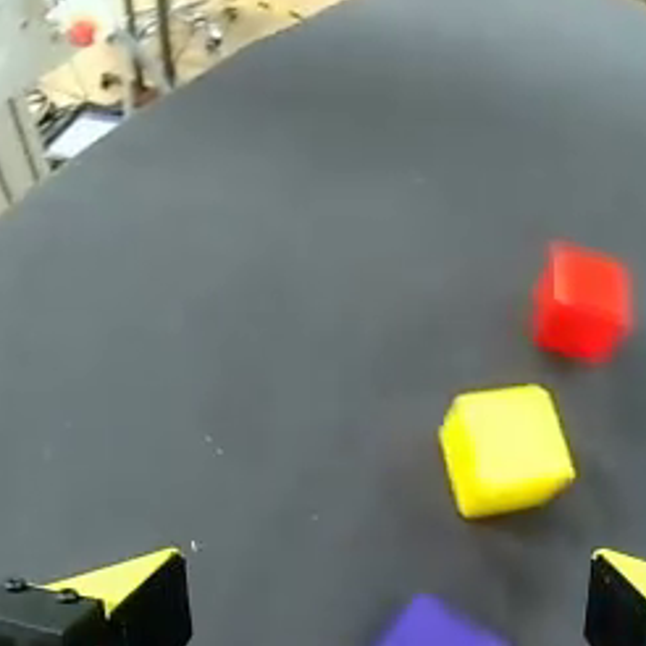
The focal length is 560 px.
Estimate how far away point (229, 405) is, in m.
0.19
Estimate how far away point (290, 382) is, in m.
0.20
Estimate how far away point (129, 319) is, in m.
0.20
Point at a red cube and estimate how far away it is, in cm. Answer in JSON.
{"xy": [586, 284], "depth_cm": 20.9}
